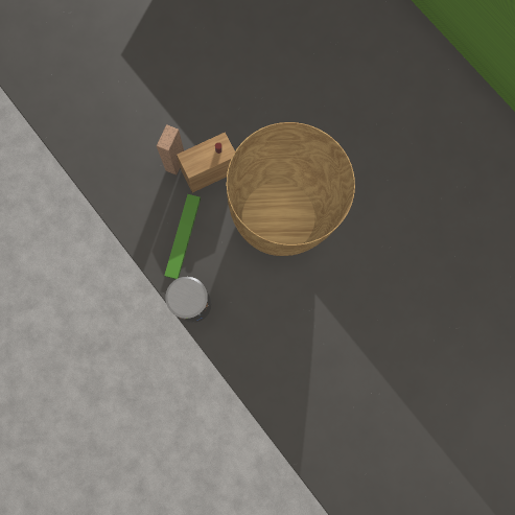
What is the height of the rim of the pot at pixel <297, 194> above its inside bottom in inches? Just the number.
7

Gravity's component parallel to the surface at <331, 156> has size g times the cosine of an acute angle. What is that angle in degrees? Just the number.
2

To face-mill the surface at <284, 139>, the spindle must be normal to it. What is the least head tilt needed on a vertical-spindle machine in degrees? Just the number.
87

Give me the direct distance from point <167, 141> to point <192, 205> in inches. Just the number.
5

